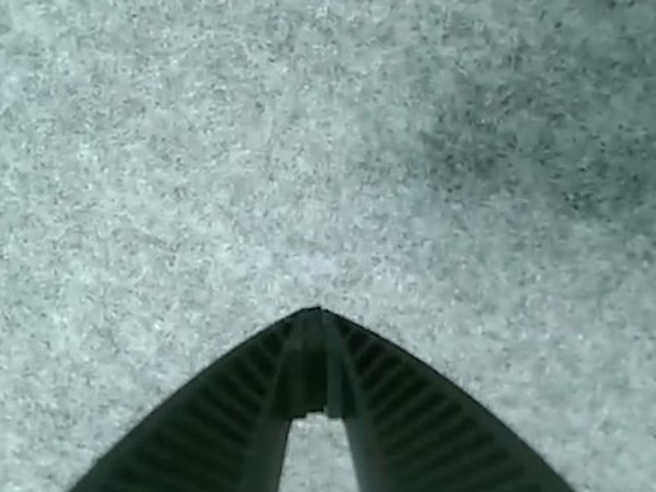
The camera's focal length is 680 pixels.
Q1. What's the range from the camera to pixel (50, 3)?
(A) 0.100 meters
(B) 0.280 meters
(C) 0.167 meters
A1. C

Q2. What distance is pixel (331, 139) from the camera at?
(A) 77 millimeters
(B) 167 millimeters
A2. B

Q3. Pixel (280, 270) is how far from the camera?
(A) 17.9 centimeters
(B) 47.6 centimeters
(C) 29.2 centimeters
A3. A

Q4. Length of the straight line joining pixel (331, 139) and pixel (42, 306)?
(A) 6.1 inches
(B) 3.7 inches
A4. B

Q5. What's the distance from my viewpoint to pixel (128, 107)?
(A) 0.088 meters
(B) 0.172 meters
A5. B

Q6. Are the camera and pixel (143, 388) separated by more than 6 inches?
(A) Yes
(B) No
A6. A

